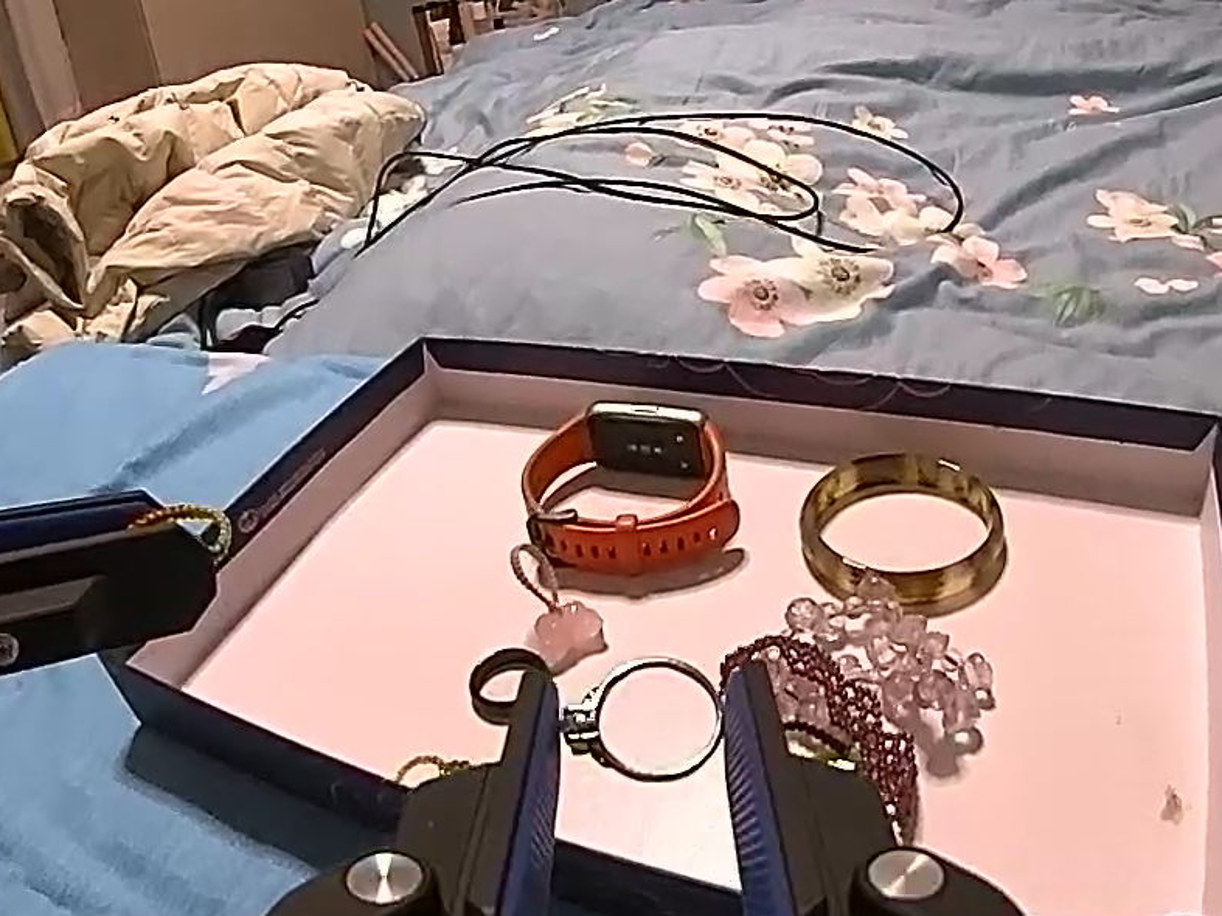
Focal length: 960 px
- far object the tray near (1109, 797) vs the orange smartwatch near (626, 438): the orange smartwatch
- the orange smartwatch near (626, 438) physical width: 7 cm
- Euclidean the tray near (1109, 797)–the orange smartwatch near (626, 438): 19 cm
